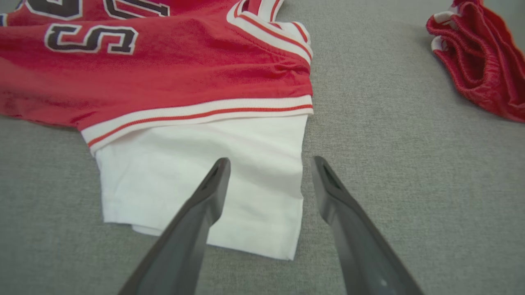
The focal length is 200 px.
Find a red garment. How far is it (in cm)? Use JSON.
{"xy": [474, 48], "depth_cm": 18.3}
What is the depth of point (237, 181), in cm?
13.3
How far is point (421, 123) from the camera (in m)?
0.167
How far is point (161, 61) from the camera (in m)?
0.168
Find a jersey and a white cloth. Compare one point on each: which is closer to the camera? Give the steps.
Jersey: pixel (121, 66), depth ≈ 16.5 cm
White cloth: pixel (156, 163), depth ≈ 13.1 cm
Compare the depths: 13.1 < 16.5
Answer: white cloth
